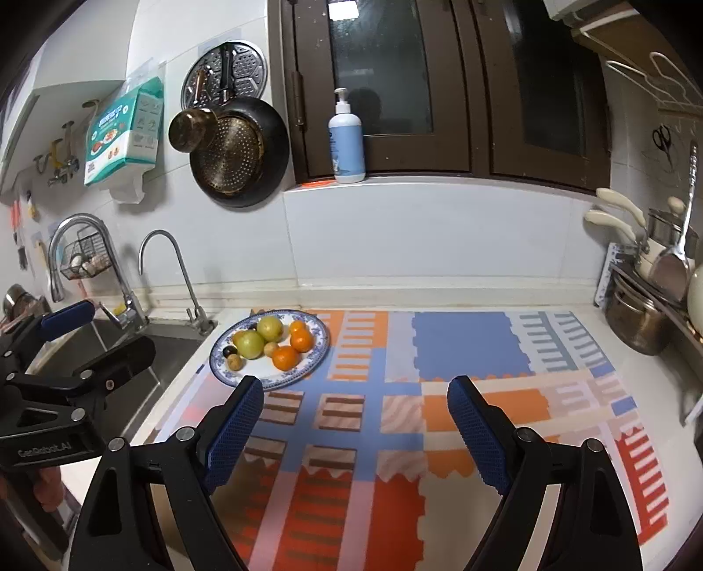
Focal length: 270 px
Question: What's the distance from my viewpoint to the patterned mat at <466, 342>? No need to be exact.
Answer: Around 429mm.

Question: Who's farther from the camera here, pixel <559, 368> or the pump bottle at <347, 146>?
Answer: The pump bottle at <347, 146> is the more distant one.

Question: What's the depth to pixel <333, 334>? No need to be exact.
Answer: 485mm.

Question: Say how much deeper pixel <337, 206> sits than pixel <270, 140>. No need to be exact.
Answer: Just about 89mm.

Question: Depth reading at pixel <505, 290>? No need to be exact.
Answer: Close to 497mm.

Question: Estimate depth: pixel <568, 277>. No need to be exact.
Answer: About 472mm from the camera.

